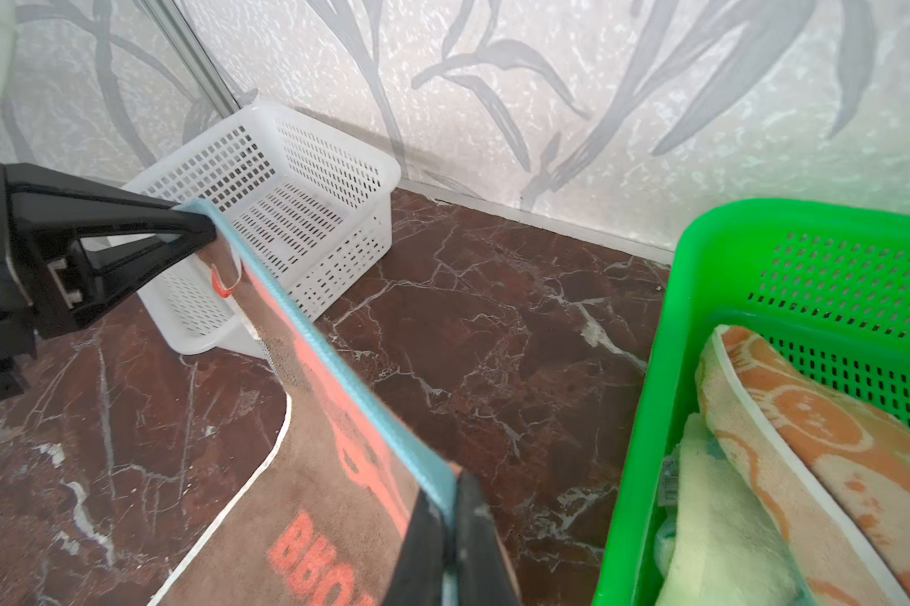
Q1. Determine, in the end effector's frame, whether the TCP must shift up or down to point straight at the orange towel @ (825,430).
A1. In the gripper's own frame, the vertical direction toward the orange towel @ (825,430) is down.

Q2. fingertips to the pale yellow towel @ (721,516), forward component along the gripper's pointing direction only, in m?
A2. Estimated 0.071 meters.

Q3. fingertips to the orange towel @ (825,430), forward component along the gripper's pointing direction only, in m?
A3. Estimated 0.091 meters.

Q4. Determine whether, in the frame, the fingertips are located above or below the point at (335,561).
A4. The fingertips appear above the point at (335,561) in the frame.

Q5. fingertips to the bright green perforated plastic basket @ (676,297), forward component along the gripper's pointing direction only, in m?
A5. Estimated 0.158 meters.

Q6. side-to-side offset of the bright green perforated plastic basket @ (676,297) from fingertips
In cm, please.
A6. It's 16.0 centimeters to the right.

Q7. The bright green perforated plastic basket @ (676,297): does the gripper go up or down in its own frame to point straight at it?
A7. Move down.

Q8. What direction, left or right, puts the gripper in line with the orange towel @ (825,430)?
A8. Right, no doubt.

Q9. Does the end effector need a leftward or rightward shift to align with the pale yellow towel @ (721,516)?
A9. It's right for the pale yellow towel @ (721,516).

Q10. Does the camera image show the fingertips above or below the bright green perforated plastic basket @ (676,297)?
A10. The fingertips appear below the bright green perforated plastic basket @ (676,297) in the camera image.

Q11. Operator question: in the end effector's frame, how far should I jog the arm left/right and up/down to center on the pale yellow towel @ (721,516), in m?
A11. You'd move 0.162 meters to the right and 0.126 meters down.

